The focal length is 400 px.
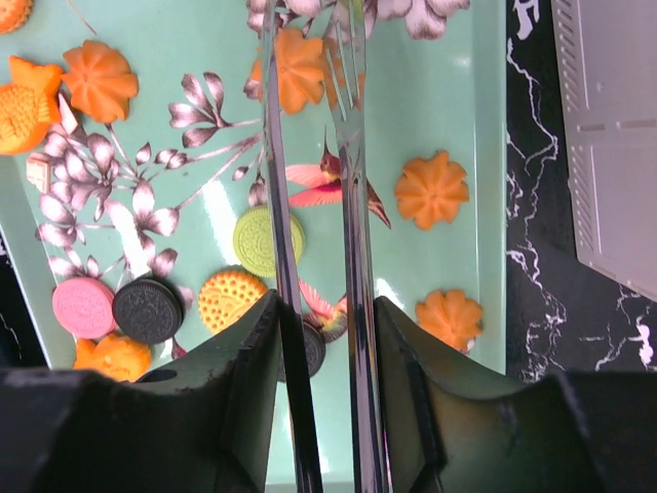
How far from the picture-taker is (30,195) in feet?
0.847

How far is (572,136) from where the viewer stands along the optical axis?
228 mm

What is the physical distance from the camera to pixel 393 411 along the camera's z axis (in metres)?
0.097

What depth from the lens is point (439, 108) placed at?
8.79 inches

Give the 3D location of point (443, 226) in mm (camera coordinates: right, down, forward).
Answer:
(67, -15, 243)

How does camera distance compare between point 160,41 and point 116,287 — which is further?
point 116,287

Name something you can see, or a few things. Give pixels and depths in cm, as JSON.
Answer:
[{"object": "mint-green tray", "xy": [441, 92], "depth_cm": 22.1}, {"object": "orange flower-shaped cookie", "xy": [298, 67], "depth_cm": 21.4}]

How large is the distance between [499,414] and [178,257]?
0.248 meters

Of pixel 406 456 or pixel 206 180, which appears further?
pixel 206 180

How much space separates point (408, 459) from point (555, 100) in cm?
23.0

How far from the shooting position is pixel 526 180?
244 millimetres

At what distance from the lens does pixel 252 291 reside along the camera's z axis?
25.1 cm

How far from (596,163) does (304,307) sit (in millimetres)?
187

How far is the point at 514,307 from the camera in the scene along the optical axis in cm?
26.5

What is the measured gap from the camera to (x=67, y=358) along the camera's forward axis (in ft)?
0.930

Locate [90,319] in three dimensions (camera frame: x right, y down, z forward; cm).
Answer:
(-16.6, 4.7, 27.4)

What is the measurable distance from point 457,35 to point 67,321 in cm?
30.5

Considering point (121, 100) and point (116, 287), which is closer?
point (121, 100)
